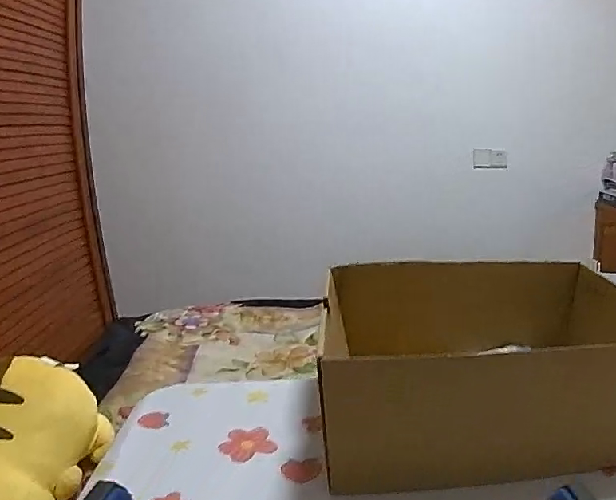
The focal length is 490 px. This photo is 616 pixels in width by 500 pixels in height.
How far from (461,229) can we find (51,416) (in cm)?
197.8

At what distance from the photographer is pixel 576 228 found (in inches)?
86.34

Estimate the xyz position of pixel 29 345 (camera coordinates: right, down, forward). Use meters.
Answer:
(-0.578, 0.170, 0.882)

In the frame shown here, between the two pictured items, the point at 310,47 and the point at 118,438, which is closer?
the point at 118,438

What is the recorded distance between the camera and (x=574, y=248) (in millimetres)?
2218

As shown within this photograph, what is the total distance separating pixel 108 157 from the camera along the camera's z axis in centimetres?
216.7

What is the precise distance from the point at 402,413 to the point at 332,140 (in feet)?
6.30

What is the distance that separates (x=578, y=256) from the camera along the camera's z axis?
2.23m

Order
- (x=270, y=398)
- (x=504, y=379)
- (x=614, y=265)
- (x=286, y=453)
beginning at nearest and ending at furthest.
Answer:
(x=504, y=379)
(x=286, y=453)
(x=270, y=398)
(x=614, y=265)

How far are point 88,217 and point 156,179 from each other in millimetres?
1007

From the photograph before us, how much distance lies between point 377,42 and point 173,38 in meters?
0.90

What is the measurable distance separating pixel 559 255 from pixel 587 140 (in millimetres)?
607

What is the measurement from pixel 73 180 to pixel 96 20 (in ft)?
4.34

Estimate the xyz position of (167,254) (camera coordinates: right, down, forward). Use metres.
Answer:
(-0.669, 0.007, 2.275)

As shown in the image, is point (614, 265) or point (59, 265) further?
point (614, 265)

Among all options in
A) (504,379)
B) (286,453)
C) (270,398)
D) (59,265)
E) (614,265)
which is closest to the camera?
(504,379)

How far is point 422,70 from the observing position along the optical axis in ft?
6.75

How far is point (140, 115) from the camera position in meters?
2.12

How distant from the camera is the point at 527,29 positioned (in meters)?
1.99

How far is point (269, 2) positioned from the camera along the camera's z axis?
6.556ft

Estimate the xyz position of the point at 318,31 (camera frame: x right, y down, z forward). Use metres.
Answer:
(0.033, -0.980, 2.028)

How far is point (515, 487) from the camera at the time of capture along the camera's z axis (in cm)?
32.4

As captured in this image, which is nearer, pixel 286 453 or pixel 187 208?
pixel 286 453
